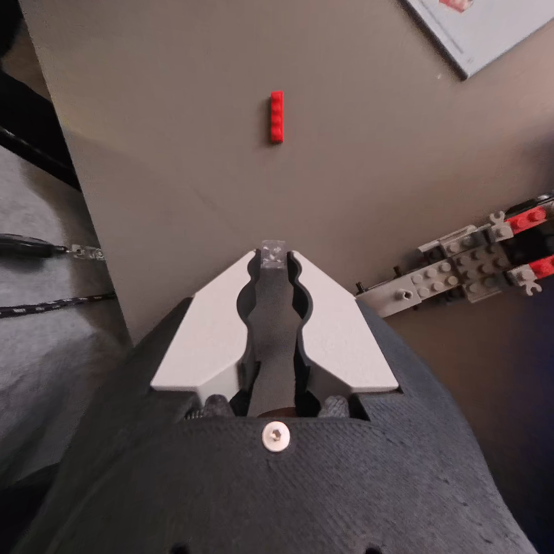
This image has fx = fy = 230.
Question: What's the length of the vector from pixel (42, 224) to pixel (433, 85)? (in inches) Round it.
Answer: 12in

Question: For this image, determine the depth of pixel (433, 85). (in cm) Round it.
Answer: 14cm

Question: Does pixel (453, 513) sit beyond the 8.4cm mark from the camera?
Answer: nope

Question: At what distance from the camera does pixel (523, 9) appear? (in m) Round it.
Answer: 0.14m

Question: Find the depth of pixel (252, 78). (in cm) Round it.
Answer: 16cm

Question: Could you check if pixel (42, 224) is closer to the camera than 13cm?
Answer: nope

